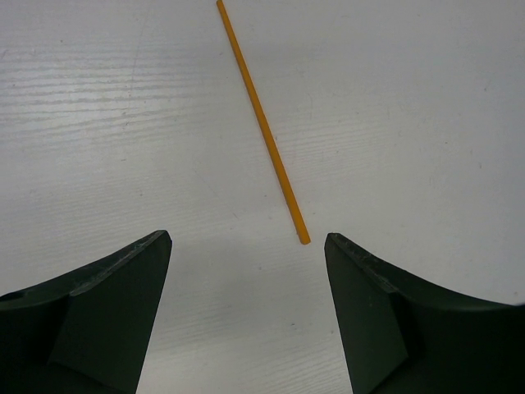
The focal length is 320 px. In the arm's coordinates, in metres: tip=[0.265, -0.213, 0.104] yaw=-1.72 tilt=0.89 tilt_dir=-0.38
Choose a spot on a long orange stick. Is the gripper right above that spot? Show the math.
Long orange stick: pixel (263, 123)
Spot straight below the gripper: (219, 222)
Error right in the image: about 0.032 m
Error up in the image: about 0.072 m
Image right, in the arm's axes = (cos(yaw), sin(yaw)) = (cos(-1.72), sin(-1.72)) = (-0.149, -0.989)
Image up, in the arm's axes = (-sin(yaw), cos(yaw)) = (0.989, -0.149)
Move = error right * image right + error up * image up = 0.032 * (-0.149, -0.989) + 0.072 * (0.989, -0.149) = (0.066, -0.042) m
Target = tip + move = (0.265, -0.213) + (0.066, -0.042) = (0.331, -0.255) m
Length of the move = sqrt(0.066^2 + (-0.042)^2) = 0.078 m
Lined up (within 0.02 m)? 0.078 >= 0.02, so no
